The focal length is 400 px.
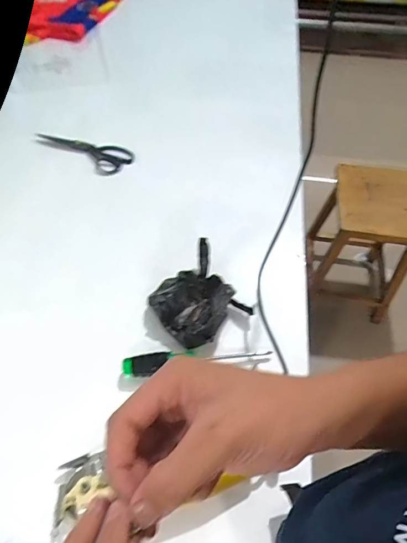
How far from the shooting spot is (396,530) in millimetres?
253

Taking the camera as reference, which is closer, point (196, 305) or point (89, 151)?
point (196, 305)

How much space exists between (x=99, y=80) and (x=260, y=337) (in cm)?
89.4

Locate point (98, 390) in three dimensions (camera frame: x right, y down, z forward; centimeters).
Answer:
(-16.8, 19.1, 63.8)

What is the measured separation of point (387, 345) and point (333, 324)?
25.0 centimetres

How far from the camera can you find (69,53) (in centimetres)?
112.2

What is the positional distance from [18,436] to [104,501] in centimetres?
51.4

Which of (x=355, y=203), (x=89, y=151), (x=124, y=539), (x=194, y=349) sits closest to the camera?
(x=124, y=539)

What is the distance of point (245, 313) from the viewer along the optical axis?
2.082 ft

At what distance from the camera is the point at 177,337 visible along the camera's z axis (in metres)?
0.614

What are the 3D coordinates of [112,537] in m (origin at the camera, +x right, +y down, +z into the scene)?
(-0.045, 0.133, 0.199)

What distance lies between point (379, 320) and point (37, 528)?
1.353 meters

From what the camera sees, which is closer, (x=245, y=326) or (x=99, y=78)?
(x=245, y=326)

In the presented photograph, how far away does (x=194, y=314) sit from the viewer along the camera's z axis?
2.127 feet

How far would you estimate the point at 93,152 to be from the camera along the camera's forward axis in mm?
866

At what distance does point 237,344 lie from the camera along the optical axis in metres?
0.649

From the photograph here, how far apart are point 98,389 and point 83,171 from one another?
465 mm

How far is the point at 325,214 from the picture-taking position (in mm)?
1591

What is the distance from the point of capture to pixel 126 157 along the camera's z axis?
867mm

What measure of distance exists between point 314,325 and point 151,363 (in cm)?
107.4

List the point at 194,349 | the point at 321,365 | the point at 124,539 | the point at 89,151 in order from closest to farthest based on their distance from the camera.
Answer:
the point at 124,539 < the point at 194,349 < the point at 89,151 < the point at 321,365

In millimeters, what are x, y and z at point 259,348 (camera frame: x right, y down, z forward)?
(89, 123, 637)

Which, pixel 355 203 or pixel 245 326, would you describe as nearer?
pixel 245 326
